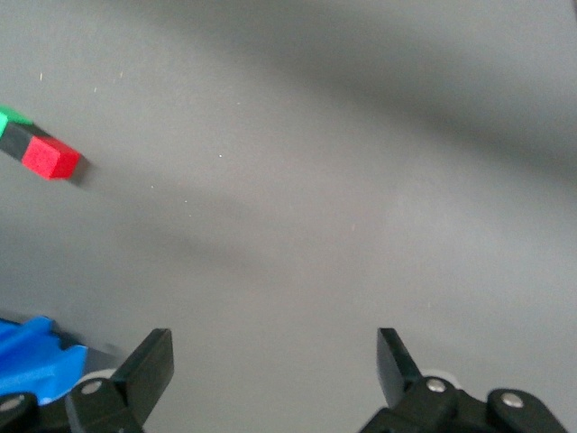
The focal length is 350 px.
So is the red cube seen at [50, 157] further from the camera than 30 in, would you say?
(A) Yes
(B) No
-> (B) No
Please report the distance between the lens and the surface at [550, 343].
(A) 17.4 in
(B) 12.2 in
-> (A) 17.4 in
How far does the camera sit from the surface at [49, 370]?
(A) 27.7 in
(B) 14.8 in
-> (B) 14.8 in
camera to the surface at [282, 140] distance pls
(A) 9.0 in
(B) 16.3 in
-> (B) 16.3 in
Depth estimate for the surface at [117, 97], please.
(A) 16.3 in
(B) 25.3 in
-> (A) 16.3 in
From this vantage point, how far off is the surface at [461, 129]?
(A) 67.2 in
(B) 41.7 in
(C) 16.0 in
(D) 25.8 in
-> (C) 16.0 in
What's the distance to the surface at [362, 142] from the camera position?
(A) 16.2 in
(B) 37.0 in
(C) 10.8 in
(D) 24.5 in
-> (A) 16.2 in
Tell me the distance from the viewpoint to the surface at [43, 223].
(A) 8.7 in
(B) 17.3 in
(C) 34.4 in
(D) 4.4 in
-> (B) 17.3 in
